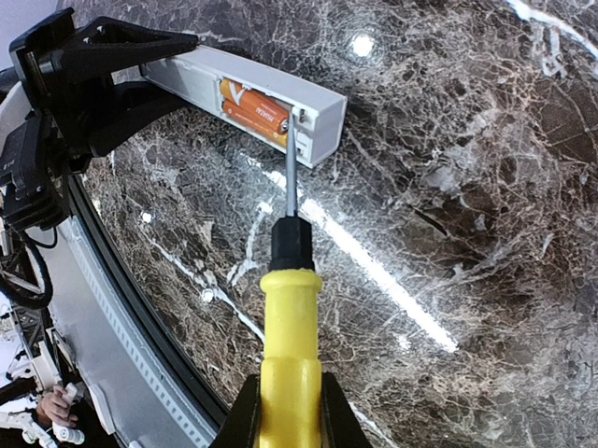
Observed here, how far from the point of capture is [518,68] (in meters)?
0.095

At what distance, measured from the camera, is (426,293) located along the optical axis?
0.444 ft

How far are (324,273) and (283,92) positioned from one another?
0.092 m

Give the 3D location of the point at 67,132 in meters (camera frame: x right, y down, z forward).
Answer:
(-0.132, -0.055, 0.153)

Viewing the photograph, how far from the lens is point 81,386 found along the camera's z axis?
2.129 ft

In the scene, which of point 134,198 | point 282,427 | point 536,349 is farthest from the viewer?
point 134,198

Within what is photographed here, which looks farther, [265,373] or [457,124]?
[457,124]

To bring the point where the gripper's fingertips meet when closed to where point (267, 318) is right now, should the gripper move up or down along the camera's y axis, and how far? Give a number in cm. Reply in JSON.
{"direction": "up", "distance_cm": 2.5}

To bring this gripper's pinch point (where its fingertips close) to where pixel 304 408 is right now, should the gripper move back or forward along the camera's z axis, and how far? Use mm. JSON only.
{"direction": "back", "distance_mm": 22}

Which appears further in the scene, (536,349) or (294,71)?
(294,71)

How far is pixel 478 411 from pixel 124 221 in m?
0.319

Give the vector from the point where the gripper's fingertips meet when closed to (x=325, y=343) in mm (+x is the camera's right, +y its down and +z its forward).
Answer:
(20, 15, 79)

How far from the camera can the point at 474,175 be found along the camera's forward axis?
0.377 ft

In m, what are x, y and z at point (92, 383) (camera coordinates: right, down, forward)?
(-0.411, 0.330, 0.525)

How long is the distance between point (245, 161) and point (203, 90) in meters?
0.048

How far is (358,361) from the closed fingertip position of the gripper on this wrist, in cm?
8.2

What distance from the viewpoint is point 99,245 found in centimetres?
33.3

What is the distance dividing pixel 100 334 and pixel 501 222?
496 mm

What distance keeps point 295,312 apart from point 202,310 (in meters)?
0.168

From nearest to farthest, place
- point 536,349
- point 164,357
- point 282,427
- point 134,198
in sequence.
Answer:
point 282,427
point 536,349
point 134,198
point 164,357

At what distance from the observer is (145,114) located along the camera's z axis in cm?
17.2

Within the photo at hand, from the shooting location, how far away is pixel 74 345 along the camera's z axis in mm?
547

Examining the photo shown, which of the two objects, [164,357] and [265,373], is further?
[164,357]

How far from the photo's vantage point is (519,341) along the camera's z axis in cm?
11.2

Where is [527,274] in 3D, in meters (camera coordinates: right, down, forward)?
(0.099, 0.021, 0.108)

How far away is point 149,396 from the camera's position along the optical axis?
33.9 centimetres

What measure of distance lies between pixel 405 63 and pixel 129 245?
28.0 cm
